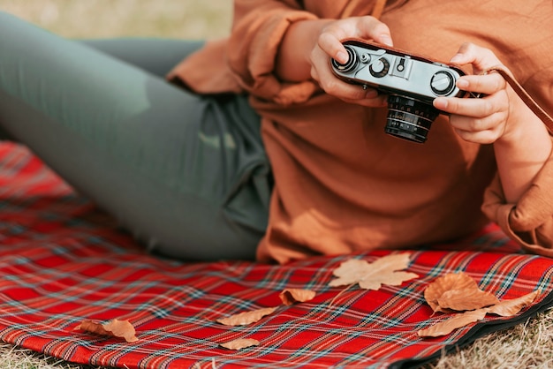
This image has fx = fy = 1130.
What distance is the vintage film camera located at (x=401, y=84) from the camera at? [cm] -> 114.2 centimetres
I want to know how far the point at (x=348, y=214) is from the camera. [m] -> 1.422 metres
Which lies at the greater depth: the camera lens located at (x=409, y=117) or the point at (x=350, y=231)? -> the point at (x=350, y=231)
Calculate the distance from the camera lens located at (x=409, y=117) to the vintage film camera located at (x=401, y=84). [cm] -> 4.0 centimetres
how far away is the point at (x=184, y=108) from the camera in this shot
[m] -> 1.538 metres
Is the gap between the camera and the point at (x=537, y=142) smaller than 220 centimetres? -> yes
